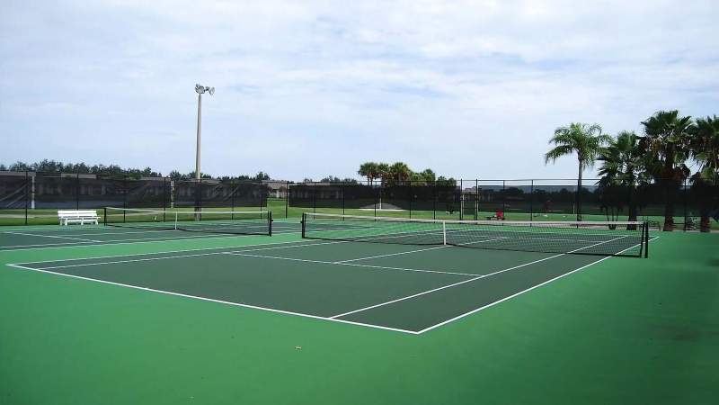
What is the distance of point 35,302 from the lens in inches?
303

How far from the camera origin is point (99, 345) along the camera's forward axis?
5645mm

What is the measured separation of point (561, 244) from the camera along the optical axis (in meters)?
18.5

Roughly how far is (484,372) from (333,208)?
32.2 metres

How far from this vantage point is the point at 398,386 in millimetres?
4570

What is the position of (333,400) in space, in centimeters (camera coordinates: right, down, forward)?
(-19, 148, 425)

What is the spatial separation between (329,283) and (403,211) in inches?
1000

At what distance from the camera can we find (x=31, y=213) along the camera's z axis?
25250mm

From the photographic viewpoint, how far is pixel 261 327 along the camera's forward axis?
21.4ft

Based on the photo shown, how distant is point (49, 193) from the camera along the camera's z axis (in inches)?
992

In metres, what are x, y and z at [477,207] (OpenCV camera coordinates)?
(6.50, 0.27, 31.03)

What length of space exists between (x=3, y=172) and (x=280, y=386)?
25.6m

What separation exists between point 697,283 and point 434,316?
584 centimetres

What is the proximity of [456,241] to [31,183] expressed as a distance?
18260 mm

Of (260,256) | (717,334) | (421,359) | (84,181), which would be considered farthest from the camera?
(84,181)

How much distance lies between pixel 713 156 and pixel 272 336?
24.5 meters

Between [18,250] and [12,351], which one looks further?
[18,250]

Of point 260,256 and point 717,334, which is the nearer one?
point 717,334

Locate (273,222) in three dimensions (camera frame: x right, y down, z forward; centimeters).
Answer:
(-442, 104, 2905)

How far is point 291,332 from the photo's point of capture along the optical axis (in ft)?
20.6

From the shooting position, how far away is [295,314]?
23.6 feet

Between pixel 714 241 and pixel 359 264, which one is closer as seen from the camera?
pixel 359 264

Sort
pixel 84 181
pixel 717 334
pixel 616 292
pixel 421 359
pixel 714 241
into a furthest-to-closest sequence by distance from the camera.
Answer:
1. pixel 84 181
2. pixel 714 241
3. pixel 616 292
4. pixel 717 334
5. pixel 421 359
